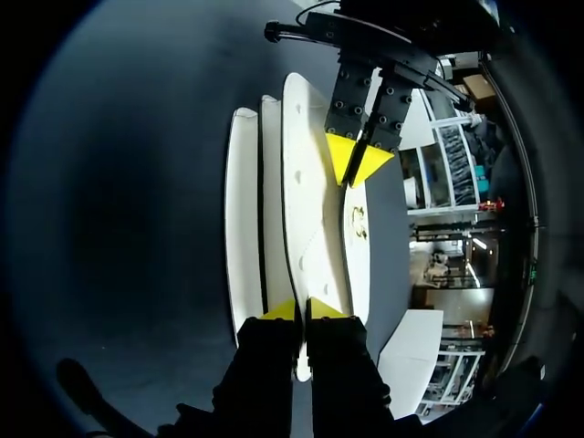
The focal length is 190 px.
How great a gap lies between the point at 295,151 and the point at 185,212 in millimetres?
79

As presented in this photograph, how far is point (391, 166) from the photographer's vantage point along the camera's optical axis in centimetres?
48.0

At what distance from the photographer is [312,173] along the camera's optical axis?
0.402ft

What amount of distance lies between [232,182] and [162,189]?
0.168 feet

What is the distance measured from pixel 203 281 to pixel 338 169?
12.5cm

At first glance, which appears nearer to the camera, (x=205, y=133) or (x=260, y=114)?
(x=205, y=133)

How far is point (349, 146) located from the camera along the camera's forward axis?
4.94 inches

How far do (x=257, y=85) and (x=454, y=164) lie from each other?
262.7 cm

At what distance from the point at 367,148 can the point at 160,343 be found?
19.5 centimetres

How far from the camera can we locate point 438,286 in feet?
9.05

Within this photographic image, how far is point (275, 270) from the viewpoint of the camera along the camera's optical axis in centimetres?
11.5

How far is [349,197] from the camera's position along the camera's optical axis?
151 mm

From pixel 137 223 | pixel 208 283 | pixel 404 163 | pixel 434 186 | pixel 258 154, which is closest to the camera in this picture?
pixel 137 223

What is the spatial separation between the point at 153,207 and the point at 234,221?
0.06m

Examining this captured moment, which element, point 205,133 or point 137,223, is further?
point 205,133

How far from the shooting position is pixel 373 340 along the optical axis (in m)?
0.33

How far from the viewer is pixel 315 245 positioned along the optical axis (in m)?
0.12

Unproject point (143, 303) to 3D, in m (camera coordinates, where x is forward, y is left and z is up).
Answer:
(0.080, 0.095, -0.046)

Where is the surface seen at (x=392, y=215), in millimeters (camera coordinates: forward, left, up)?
(439, -226, 26)

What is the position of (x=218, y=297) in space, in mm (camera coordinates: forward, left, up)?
(120, 58, -50)

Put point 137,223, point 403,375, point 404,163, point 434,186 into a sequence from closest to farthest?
point 137,223 → point 403,375 → point 434,186 → point 404,163

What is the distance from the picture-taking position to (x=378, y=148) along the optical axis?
12.4 cm

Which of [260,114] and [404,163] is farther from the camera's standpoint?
[404,163]
